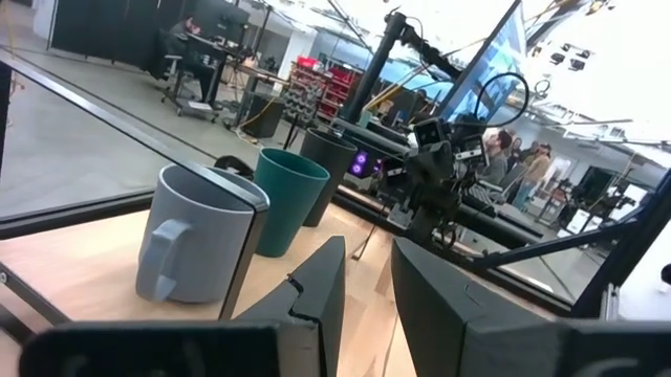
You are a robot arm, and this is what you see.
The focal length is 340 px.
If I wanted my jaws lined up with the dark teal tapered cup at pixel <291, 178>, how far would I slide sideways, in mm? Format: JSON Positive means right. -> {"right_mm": -60}
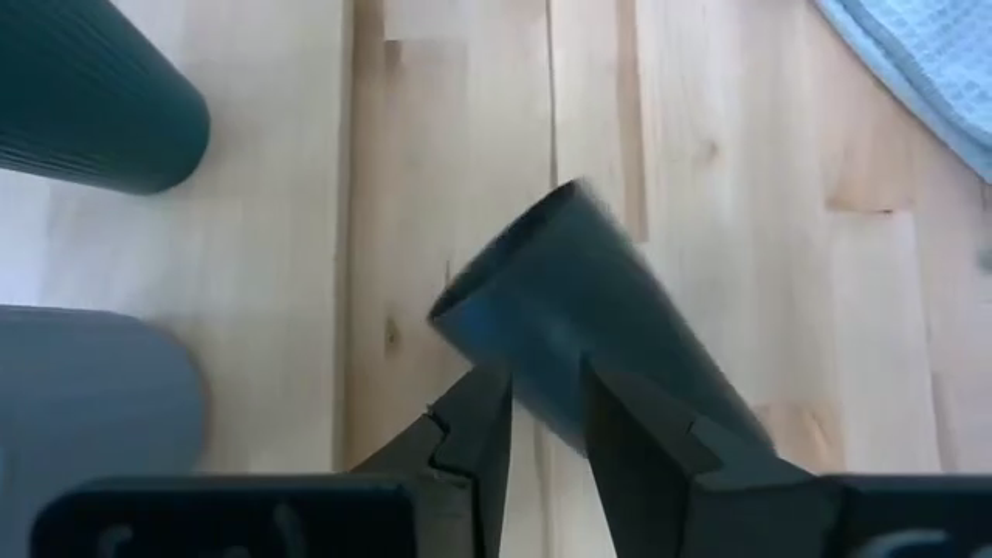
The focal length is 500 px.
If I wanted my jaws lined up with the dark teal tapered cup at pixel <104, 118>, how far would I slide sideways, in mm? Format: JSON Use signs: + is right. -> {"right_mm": -137}
